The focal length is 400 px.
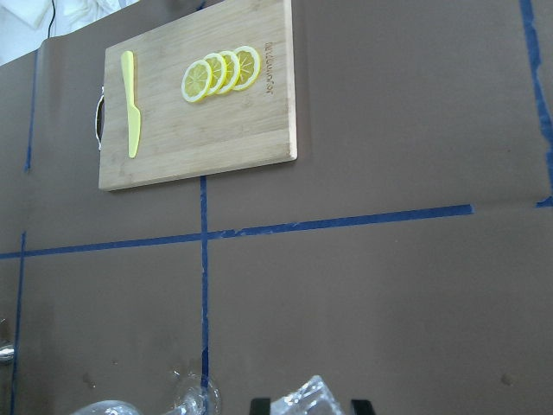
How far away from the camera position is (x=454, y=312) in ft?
1.266

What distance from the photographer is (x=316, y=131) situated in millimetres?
480

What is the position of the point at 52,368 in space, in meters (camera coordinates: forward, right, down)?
(0.632, -0.357, 0.258)

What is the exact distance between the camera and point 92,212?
64.1 cm

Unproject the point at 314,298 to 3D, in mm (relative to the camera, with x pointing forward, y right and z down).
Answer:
(451, 42, 105)

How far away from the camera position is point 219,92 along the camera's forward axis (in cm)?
52.9

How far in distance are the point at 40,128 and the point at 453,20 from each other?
70.5 cm

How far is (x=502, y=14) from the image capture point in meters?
0.404

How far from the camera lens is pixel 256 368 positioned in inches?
18.57

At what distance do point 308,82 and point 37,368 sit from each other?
2.030 ft

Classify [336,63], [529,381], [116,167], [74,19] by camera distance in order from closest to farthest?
1. [529,381]
2. [336,63]
3. [116,167]
4. [74,19]

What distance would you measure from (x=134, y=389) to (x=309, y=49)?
0.511 m

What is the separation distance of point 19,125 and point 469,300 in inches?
32.55

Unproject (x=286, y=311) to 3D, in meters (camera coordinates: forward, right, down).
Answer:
(0.465, 0.010, 0.123)

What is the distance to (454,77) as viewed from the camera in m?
0.417

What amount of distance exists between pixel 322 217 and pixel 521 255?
199mm

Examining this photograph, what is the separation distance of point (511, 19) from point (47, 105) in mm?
744

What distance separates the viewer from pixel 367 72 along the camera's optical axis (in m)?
0.462

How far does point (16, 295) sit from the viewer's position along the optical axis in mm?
702

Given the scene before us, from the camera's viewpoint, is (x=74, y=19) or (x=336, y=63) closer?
(x=336, y=63)

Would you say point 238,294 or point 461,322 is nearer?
point 461,322

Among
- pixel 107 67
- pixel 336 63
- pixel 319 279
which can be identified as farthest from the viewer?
pixel 107 67

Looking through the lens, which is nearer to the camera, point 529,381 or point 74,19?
point 529,381
